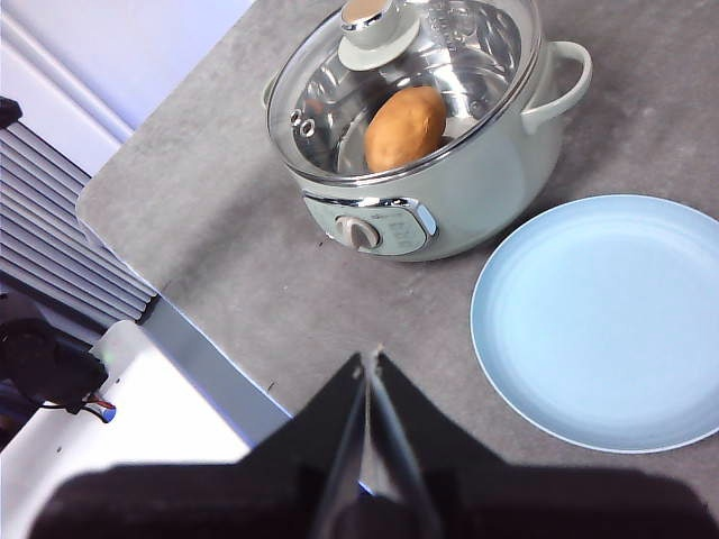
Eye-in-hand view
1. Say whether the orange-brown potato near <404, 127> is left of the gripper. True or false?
false
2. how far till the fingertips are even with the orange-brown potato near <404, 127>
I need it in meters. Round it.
0.33 m
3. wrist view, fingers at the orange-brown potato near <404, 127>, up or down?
up
